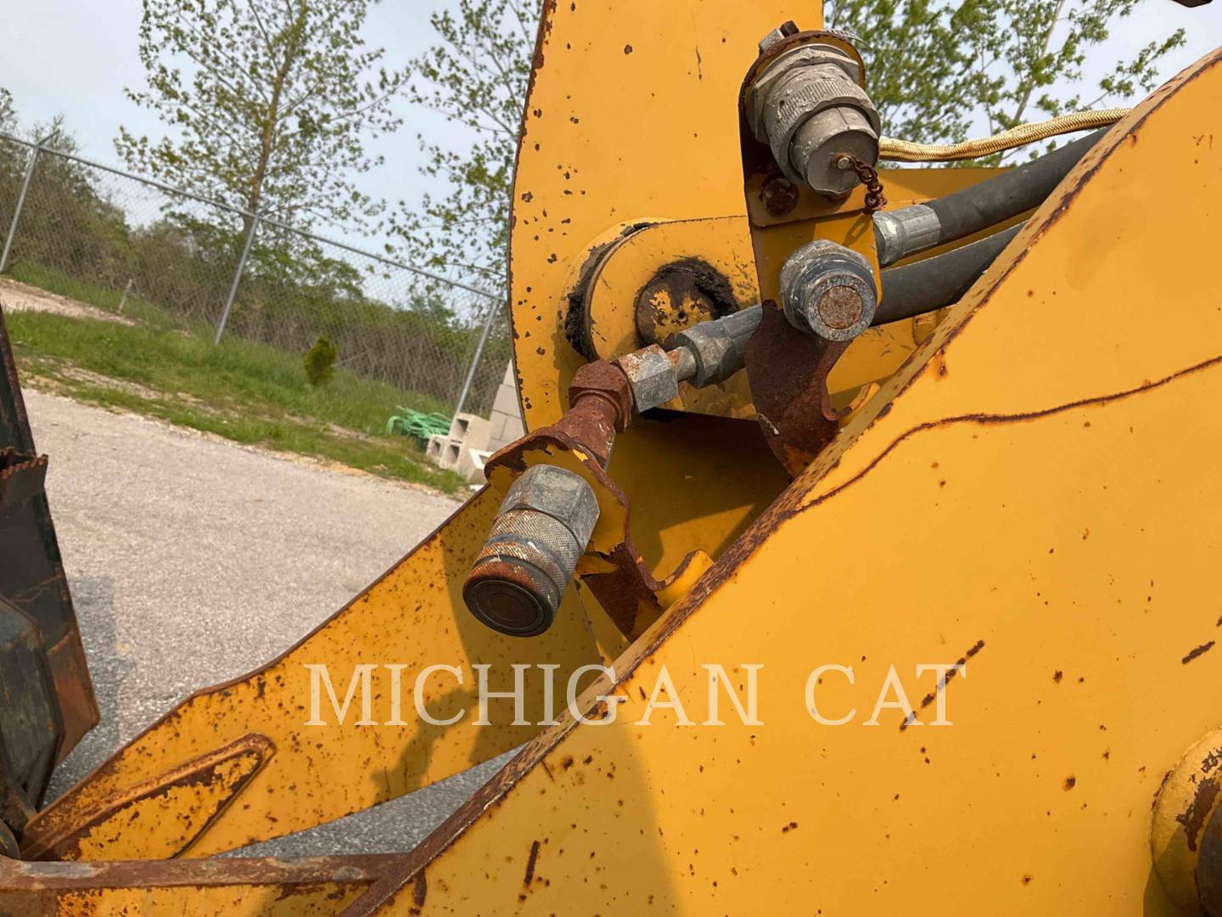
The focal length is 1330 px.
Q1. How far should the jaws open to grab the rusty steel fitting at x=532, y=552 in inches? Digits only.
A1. 2.3

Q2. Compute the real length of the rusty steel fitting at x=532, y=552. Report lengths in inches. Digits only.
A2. 4.4

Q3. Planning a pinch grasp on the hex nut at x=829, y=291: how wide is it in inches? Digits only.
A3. 2.7

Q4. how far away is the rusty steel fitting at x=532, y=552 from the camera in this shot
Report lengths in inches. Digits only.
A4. 32.9

